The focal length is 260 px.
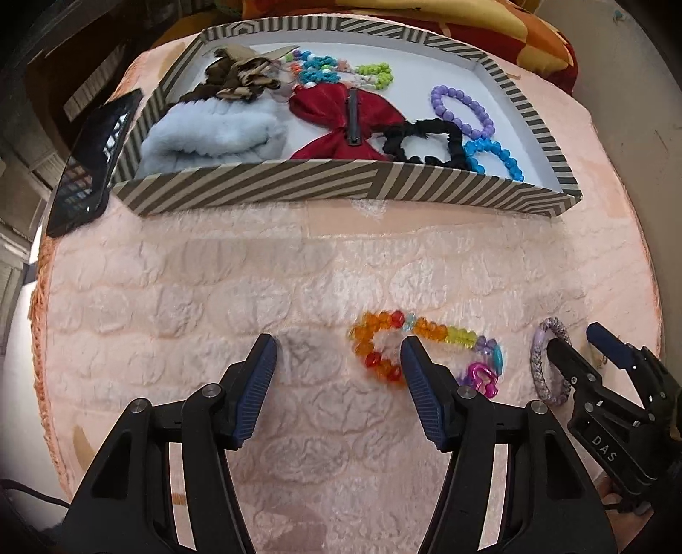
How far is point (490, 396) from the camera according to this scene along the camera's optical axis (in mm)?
114

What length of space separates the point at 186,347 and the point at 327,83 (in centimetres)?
20.0

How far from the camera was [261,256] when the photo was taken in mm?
130

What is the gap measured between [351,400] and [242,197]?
117 mm

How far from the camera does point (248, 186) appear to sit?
0.394 feet

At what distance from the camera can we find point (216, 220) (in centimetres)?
13.2

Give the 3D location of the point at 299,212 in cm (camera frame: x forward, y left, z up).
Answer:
(13.8, 2.1, 3.6)

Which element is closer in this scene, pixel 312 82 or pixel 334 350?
pixel 334 350

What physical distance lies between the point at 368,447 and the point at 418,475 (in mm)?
36

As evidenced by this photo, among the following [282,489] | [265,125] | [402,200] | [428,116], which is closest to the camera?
[282,489]

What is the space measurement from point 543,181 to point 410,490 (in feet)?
0.85

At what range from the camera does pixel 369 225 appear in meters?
0.14

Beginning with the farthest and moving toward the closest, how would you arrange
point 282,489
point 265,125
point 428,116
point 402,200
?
point 428,116
point 402,200
point 265,125
point 282,489

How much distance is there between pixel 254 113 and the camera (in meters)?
0.12

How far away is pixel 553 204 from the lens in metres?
0.14

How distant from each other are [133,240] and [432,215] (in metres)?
0.18

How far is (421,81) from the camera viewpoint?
191mm

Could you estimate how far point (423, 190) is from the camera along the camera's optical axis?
13.5cm

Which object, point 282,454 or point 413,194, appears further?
point 413,194

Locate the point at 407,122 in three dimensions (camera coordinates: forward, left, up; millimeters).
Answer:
(157, -49, 109)

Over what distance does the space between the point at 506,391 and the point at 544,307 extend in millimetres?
69

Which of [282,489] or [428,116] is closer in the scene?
[282,489]

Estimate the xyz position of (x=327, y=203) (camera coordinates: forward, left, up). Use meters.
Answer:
(0.141, 0.006, 0.042)
